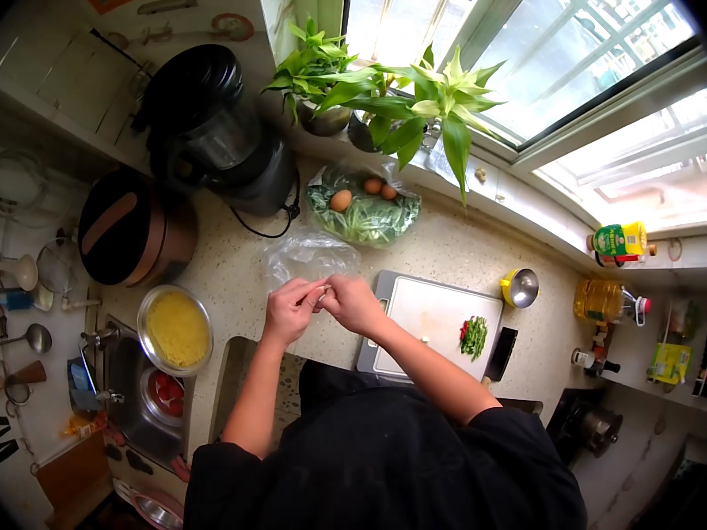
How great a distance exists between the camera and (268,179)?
53.3 cm

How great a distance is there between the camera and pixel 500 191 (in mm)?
634

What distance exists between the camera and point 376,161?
0.636 meters

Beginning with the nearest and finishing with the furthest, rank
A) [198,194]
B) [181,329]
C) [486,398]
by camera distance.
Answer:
[486,398] < [181,329] < [198,194]

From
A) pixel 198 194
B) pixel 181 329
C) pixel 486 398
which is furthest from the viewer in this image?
pixel 198 194

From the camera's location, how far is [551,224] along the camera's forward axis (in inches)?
25.70

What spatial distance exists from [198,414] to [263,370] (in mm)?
525

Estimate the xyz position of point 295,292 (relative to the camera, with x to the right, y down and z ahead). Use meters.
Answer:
(-0.096, 0.046, 0.447)

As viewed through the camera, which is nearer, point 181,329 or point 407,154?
point 407,154

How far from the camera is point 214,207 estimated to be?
2.351ft

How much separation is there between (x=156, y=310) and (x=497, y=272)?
3.399ft

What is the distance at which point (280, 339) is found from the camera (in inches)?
16.82

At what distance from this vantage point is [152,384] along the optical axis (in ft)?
2.617

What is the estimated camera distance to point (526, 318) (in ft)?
2.562

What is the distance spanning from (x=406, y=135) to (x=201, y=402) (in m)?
0.876

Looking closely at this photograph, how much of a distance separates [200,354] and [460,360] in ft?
2.454

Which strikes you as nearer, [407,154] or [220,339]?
[407,154]

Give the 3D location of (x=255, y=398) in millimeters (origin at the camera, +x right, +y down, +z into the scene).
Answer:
(-161, 223, 394)

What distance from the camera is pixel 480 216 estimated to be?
0.716 metres

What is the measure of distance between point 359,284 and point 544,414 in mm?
1040

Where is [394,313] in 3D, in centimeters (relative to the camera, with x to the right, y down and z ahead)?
(11.1, 12.9, 72.5)

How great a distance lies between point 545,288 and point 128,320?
1.436 meters
